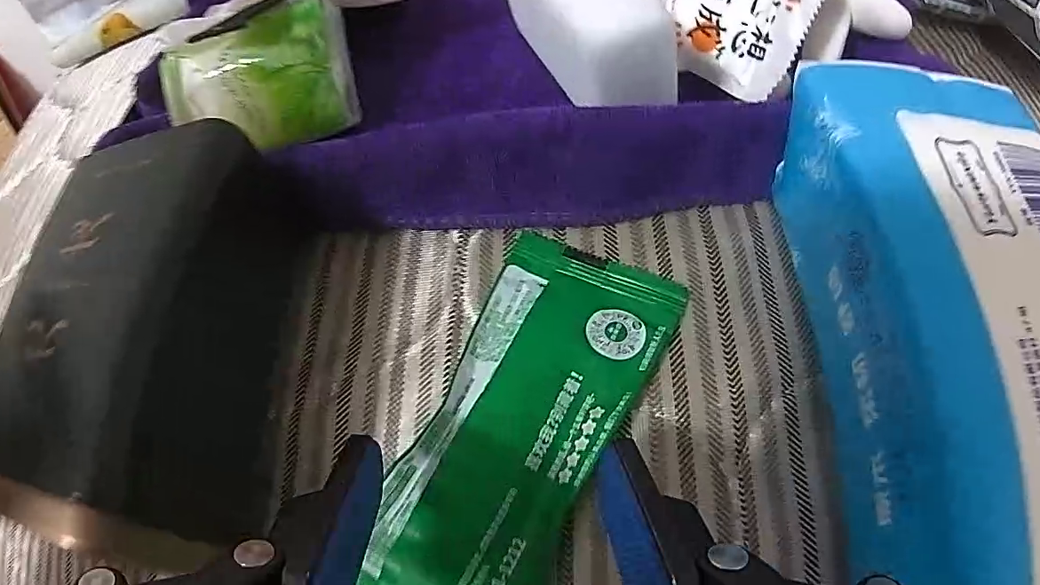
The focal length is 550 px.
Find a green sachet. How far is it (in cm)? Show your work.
Location: (570, 334)
Edges: (430, 420), (578, 490)
Size in the image = √((578 - 430)² + (490 - 420)²) = 164 px
Physical size ≈ 4.4 cm
Depth = focal length × physical size / size in the image = 550 × 4.4 / 164 = 14.8 cm
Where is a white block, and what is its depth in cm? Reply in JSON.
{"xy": [605, 37], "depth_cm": 13.7}
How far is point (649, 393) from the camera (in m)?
0.143
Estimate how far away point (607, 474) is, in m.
0.110
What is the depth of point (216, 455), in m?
0.124
